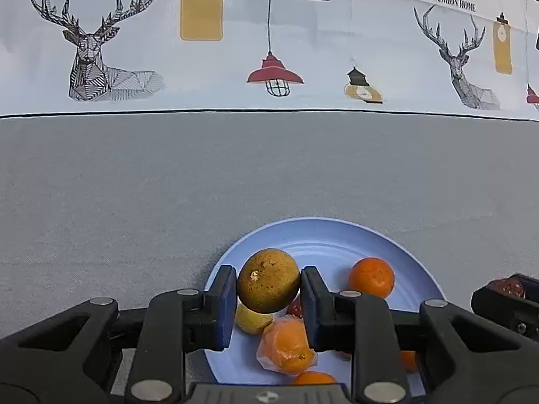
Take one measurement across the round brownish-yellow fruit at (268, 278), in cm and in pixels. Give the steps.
Physical span ≈ 2.4 cm
Endpoints: (268, 248), (268, 313)
Apparent span = 313 - 248 = 65 px
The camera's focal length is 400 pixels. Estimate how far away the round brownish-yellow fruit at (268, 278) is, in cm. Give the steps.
Depth = focal length × physical span / apparent span = 400 × 2.4 / 65 = 14.8 cm
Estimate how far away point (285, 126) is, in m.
0.482
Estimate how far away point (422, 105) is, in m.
0.596
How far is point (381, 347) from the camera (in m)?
0.077
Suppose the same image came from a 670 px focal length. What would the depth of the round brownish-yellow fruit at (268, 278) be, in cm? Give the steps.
Depth = focal length × physical span / apparent span = 670 × 2.4 / 65 = 24.7 cm
